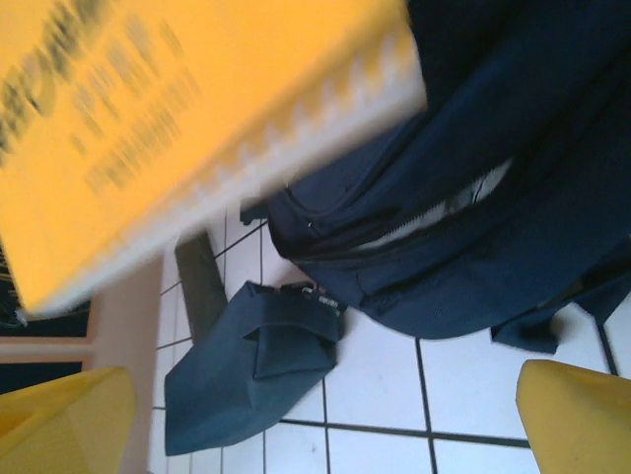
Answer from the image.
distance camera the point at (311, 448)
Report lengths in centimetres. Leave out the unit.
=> 30.9
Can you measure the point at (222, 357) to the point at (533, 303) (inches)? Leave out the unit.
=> 9.0
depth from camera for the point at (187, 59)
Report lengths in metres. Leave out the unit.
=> 0.088
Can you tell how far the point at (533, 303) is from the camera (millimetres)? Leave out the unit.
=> 167
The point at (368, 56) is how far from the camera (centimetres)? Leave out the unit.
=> 7.0
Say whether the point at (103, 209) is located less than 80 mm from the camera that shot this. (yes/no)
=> no
